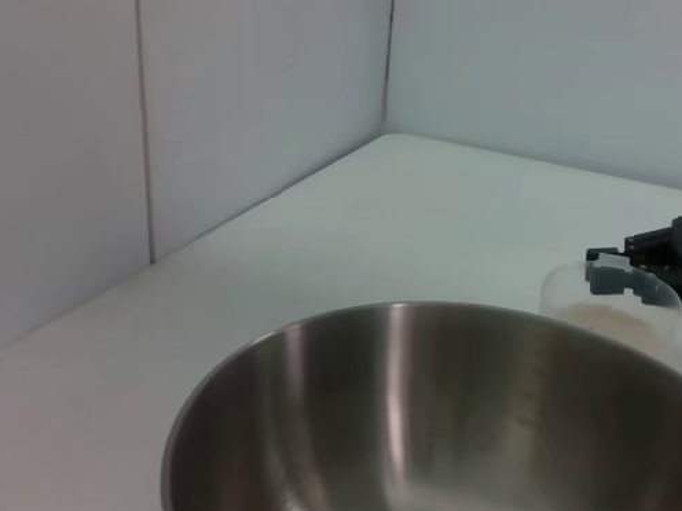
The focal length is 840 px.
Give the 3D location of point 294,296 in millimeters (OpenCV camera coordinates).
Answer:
(-32, 28, 577)

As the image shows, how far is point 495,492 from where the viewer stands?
395 mm

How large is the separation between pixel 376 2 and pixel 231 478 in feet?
1.955

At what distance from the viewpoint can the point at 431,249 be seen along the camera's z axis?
655mm

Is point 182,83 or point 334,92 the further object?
point 334,92

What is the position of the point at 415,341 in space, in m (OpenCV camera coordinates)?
(0.036, 0.041, 0.398)

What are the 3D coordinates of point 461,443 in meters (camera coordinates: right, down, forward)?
(0.058, 0.091, 0.401)

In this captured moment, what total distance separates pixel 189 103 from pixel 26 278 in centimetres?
17.1

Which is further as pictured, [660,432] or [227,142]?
[227,142]

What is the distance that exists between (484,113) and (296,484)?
579mm

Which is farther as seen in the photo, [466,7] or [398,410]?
[466,7]

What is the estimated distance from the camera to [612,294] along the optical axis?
474 mm

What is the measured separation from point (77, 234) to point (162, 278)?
7.8 centimetres

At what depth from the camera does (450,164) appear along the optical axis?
0.833 metres

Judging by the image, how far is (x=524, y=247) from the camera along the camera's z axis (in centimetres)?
66.5

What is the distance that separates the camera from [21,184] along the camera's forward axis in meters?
0.481

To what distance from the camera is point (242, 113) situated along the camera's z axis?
660mm

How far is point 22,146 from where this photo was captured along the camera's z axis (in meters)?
0.475

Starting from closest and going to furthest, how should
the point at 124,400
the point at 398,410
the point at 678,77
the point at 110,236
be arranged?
the point at 398,410, the point at 124,400, the point at 110,236, the point at 678,77

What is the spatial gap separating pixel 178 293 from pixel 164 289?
0.012 metres

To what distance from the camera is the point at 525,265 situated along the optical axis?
0.635m

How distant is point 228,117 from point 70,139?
163mm

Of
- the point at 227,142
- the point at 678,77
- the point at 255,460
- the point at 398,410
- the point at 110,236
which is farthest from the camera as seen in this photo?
the point at 678,77
